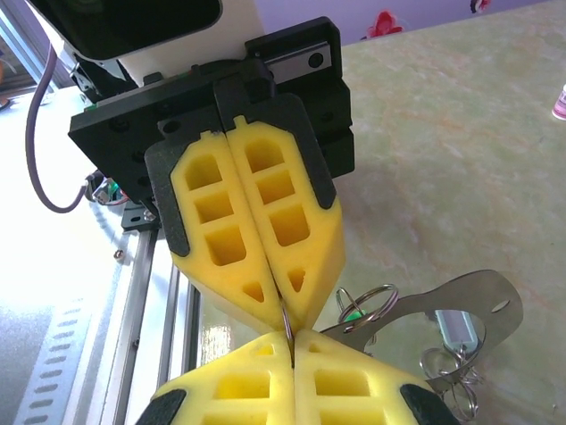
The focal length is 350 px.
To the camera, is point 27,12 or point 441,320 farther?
point 27,12

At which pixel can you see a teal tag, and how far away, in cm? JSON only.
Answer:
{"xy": [458, 330], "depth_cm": 23.5}

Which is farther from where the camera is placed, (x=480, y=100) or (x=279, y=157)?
(x=480, y=100)

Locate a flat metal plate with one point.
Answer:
(466,297)

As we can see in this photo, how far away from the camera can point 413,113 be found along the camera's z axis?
1.373ft

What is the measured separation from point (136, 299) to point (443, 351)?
256 mm

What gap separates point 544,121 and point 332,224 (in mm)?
398

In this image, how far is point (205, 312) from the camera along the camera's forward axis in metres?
0.292

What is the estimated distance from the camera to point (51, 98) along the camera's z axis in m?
0.622

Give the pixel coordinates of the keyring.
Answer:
[286, 320]

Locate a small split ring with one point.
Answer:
(369, 304)

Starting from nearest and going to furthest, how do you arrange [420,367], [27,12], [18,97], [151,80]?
[151,80], [420,367], [27,12], [18,97]

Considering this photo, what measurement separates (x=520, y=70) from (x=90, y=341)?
0.573m

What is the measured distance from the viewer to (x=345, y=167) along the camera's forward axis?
165 mm

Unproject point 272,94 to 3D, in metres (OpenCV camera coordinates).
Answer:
(-0.003, -0.039, 0.114)

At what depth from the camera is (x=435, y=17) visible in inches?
25.07

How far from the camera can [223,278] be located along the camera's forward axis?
94 millimetres

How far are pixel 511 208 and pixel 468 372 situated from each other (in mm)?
158

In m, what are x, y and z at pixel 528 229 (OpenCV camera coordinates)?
(0.208, 0.015, 0.289)

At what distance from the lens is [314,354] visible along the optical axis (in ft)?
0.251

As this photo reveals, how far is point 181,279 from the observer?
0.320m
